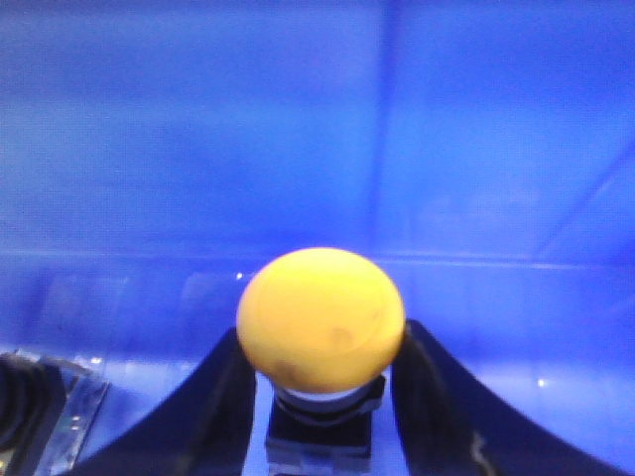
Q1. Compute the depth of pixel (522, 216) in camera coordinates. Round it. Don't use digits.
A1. Sixteen centimetres

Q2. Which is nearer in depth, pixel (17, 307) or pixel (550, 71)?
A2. Pixel (550, 71)

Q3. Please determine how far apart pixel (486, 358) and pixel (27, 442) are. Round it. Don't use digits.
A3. Fifteen centimetres

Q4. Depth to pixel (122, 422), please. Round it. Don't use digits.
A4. Seventeen centimetres

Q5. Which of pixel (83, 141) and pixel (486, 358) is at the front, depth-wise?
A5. Pixel (83, 141)

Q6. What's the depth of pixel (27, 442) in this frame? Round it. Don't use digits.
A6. Fourteen centimetres

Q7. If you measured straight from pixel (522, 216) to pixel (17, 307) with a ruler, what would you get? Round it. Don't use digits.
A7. Nineteen centimetres

